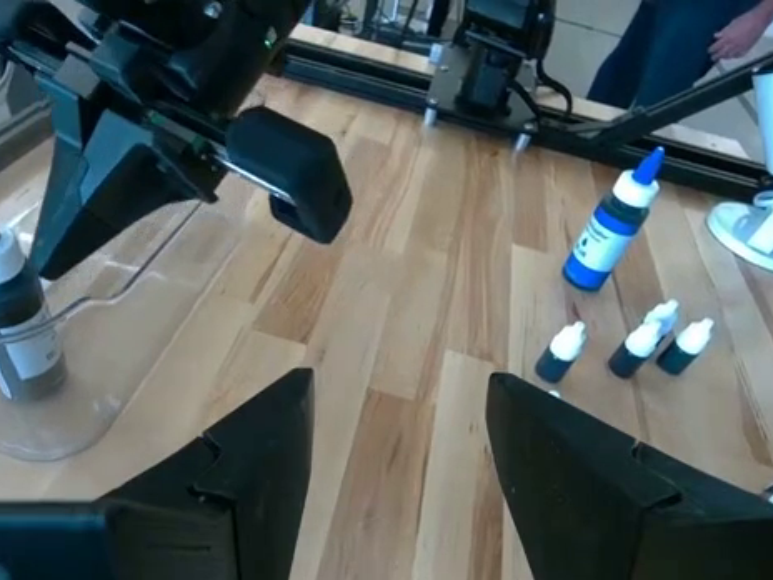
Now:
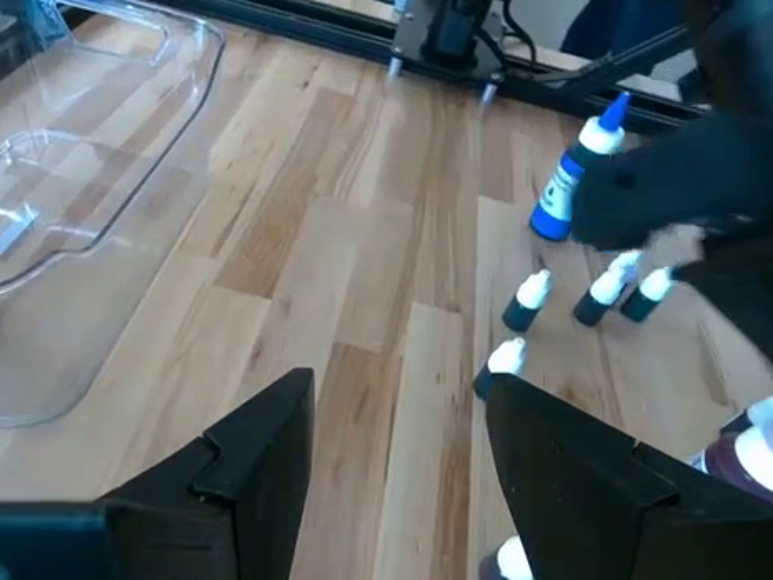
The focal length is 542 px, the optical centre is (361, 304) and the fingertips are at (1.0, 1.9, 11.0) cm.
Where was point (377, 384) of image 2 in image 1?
[409, 432]
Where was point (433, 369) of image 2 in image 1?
[466, 419]
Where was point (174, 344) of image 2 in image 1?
[212, 386]
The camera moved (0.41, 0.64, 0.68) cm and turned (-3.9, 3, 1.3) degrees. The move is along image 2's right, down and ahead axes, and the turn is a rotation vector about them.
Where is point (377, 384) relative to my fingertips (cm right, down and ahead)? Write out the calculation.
In image 1: (409, 432)
Lens distortion: small
Without the rotation = (409, 432) rotated by (3.9, -3, -1.3) degrees = (382, 392)
Shift in y = 392 − 384 = 8 px, too small to triangulate
Depth by eye ≈ 31.5 cm
Right of the camera = (x − centre x) × depth / focal length = (377 − 361) × 31.5 / 542 = 0.9 cm
Down from the camera = (y − centre y) × depth / focal length = (384 − 304) × 31.5 / 542 = 4.6 cm
Offset = (right, down, depth) − fingertips = (0.9, 4.6, 31.5) − (1.0, 1.9, 11.0) = (-0.1, 2.7, 20.5) cm
Would the fingertips close on that exact spot? no
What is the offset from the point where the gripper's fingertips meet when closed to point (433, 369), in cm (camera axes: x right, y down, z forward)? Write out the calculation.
In image 1: (466, 419)
Lens distortion: small
Without the rotation = (466, 419) rotated by (3.9, -3, -1.3) degrees = (438, 378)
Shift in y = 378 − 369 = 9 px, too small to triangulate
Depth by eye ≈ 33.0 cm
Right of the camera = (x − centre x) × depth / focal length = (433 − 361) × 33.0 / 542 = 4.4 cm
Down from the camera = (y − centre y) × depth / focal length = (369 − 304) × 33.0 / 542 = 4.0 cm
Offset = (right, down, depth) − fingertips = (4.4, 4.0, 33.0) − (1.0, 1.9, 11.0) = (3.4, 2.1, 22.0) cm
Would the fingertips close on that exact spot? no
